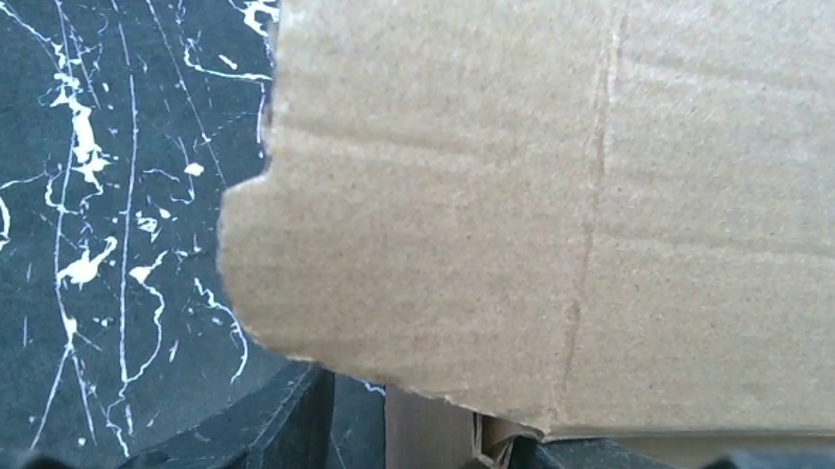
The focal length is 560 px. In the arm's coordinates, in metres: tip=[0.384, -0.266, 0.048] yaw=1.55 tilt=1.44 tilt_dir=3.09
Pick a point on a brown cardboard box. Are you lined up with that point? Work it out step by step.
Brown cardboard box: pixel (558, 204)
Where the gripper would land if lowered straight down: (395, 363)
Gap right in the picture ≈ 0.006 m
Gap up in the picture ≈ -0.013 m, after correcting for the viewing angle (in raw pixels, the point is above the landing spot)
Picture right, in the arm's axes = (cos(yaw), sin(yaw)) = (cos(1.55), sin(1.55)) = (0.021, 1.000)
Picture up, in the arm's axes = (-sin(yaw), cos(yaw)) = (-1.000, 0.021)
Move = gap right × picture right + gap up × picture up = 0.006 × (0.021, 1.000) + (-0.013) × (-1.000, 0.021) = (0.013, 0.006) m
Goal = tip + move = (0.384, -0.266) + (0.013, 0.006) = (0.397, -0.260) m
Length of the move = √(0.013² + 0.006²) = 0.014 m
Lined up (within 0.02 m)? 0.014 < 0.02, so yes
